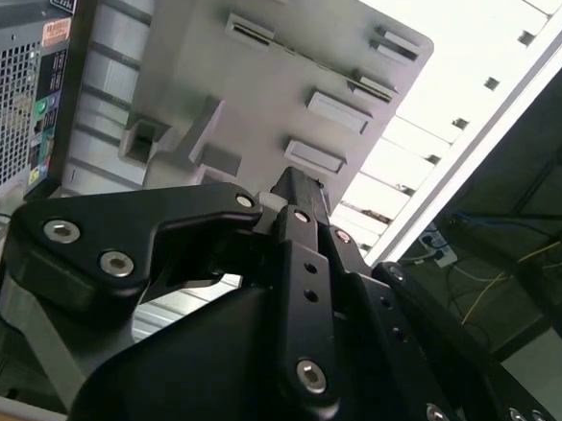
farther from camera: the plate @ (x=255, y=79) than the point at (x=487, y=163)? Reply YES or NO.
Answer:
NO
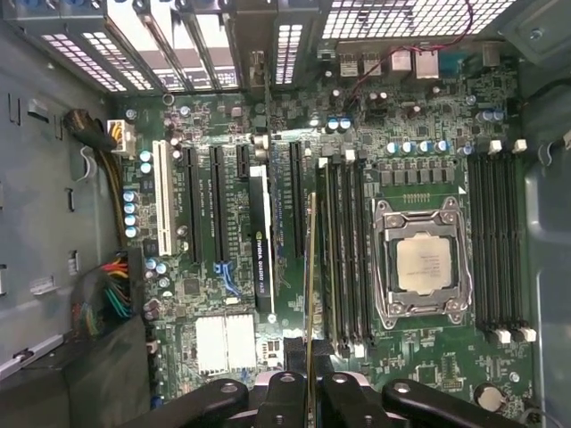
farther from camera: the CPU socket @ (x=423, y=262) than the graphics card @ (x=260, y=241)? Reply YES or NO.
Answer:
YES
